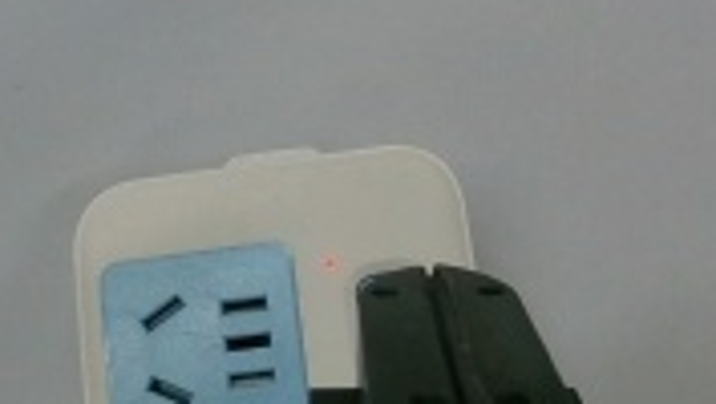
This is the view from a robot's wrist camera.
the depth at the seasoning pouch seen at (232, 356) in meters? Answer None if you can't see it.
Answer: None
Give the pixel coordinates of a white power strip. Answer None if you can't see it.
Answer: (200, 305)
